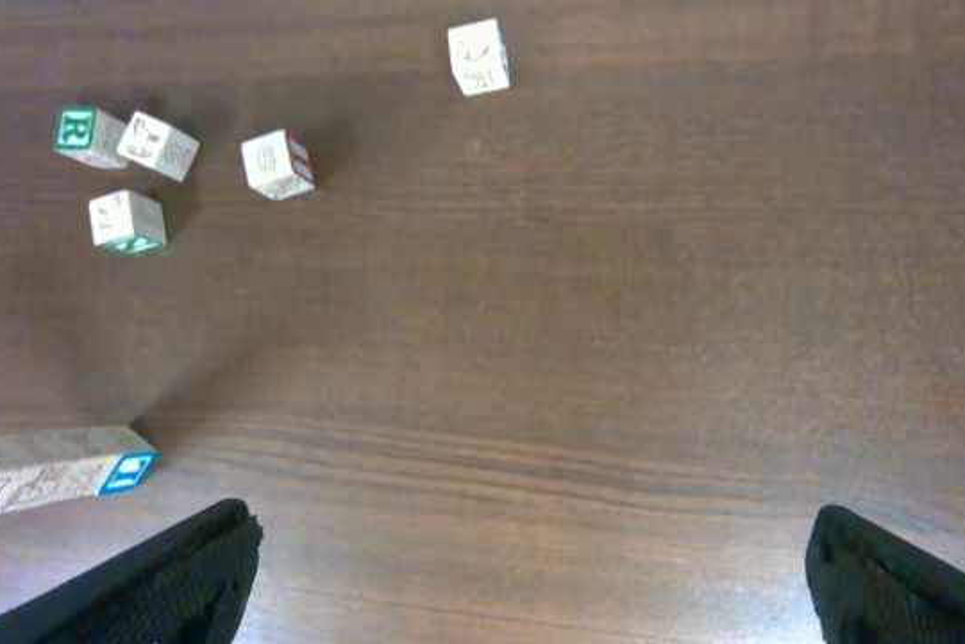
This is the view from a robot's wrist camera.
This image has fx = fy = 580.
### How far forward until the jaws are level with the green-marked cube at 127,222? Roughly is fine. Reply in plain English.
It's 292 millimetres.

### Say the depth of the block at 40,467. Roughly is fine. Reply in plain English.
Maybe 306 millimetres.

### Compared with the jaws, is the block at 40,467 on the left or the right? Reply in plain English.
For the block at 40,467, it's left.

### If the gripper were to line up with the green-marked cube at 127,222, would it shift left or right? Reply in plain English.
From what I can see, left.

